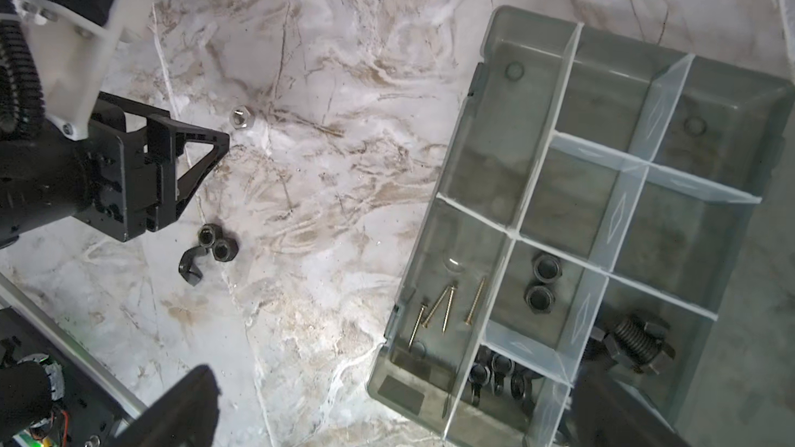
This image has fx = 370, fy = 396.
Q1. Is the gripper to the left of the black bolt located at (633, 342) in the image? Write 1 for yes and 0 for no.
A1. 1

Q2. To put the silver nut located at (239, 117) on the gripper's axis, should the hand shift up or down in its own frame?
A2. down

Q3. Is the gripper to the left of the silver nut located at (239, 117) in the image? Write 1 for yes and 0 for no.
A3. 0

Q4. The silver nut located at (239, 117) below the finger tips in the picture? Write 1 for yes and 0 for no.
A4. 0

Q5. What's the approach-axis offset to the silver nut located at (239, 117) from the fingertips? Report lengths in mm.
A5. roughly 300 mm

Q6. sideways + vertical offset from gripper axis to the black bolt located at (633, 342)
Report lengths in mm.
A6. 168 mm to the right, then 125 mm down

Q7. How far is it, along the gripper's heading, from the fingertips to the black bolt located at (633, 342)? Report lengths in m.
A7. roughly 0.12 m

